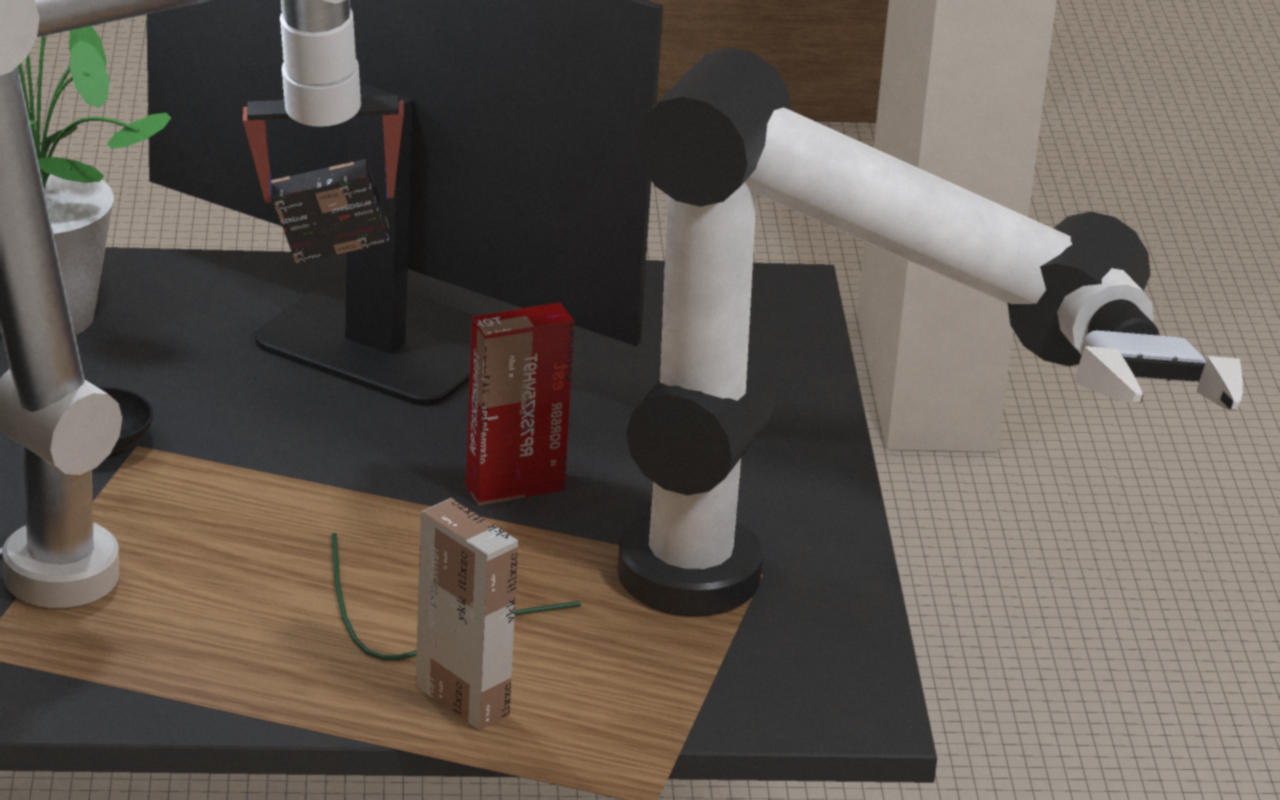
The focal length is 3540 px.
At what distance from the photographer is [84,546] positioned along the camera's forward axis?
3100mm

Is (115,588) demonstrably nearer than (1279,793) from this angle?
Yes

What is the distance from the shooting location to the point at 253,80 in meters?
3.46

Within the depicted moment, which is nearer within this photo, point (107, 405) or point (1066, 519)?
point (107, 405)

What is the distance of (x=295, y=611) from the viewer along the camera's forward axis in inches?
122.69

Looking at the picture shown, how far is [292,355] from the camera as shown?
3479mm

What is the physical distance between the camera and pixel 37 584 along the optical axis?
3.08 m

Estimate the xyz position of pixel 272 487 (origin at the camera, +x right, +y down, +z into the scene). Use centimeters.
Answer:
(-34.1, 8.1, 328.6)

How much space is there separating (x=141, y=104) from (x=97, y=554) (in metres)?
2.44

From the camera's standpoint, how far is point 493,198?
337.1 centimetres

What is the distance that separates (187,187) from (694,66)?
0.78 metres

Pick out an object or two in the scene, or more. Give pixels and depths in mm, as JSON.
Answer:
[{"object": "box", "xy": [519, 403], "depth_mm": 3239}]

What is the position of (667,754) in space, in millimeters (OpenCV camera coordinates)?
(23, 297, 2969)

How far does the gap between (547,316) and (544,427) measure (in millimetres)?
111

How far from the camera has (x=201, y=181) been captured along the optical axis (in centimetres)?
355.2

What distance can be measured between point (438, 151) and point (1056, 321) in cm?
66.3

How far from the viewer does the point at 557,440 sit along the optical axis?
3.28 metres
